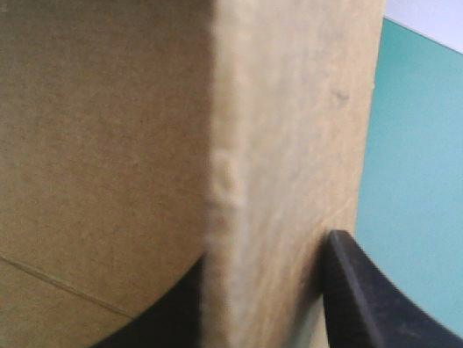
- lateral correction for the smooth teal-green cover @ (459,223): Right.
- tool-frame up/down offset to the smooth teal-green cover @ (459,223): Down: 17.6 cm.
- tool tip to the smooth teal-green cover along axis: 31.7 cm.
